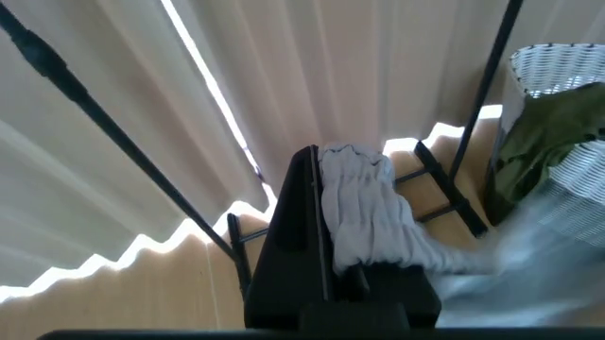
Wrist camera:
> Which one is closer to the lens, the spot at (422, 70) or the spot at (68, 296), in this image?
The spot at (422, 70).
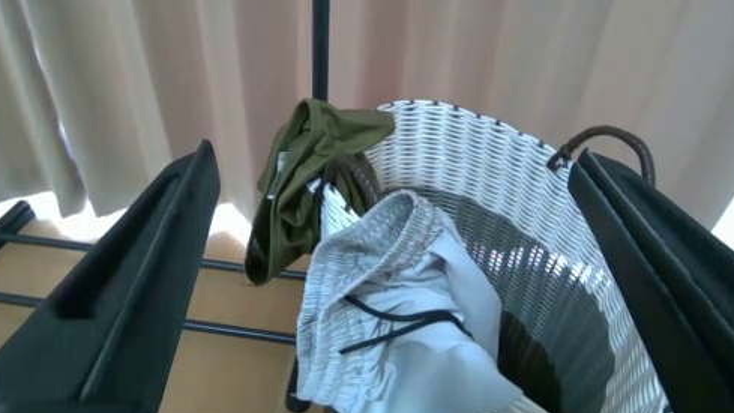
> Which one is closer to the lens, the spot at (529, 176) or the spot at (18, 179), in this image?
The spot at (529, 176).
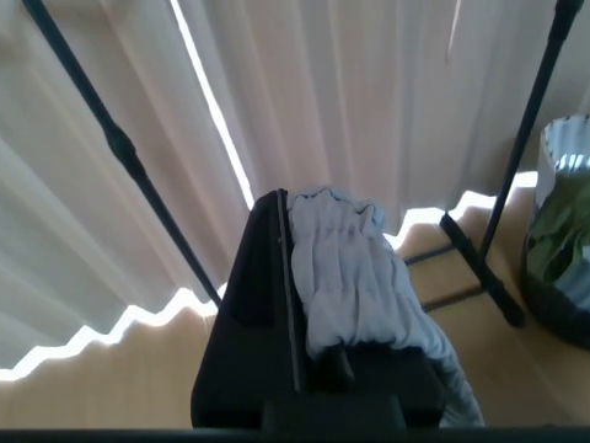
> Which one is closer to the lens, the spot at (529, 165) or the spot at (548, 190), in this image?
The spot at (548, 190).
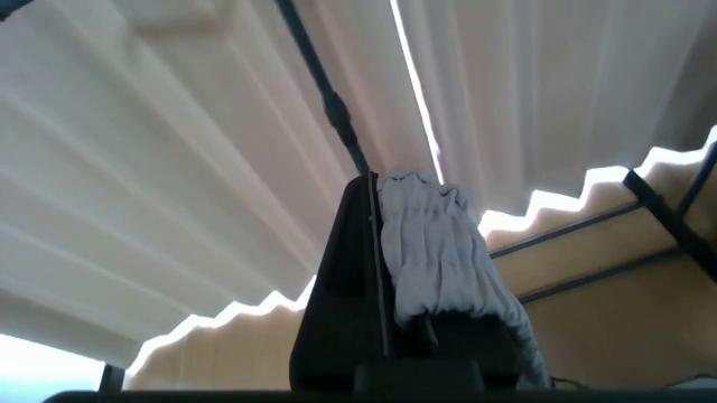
> Which one is closer to the lens, the spot at (63, 91) or the spot at (632, 199), in this image?
The spot at (63, 91).
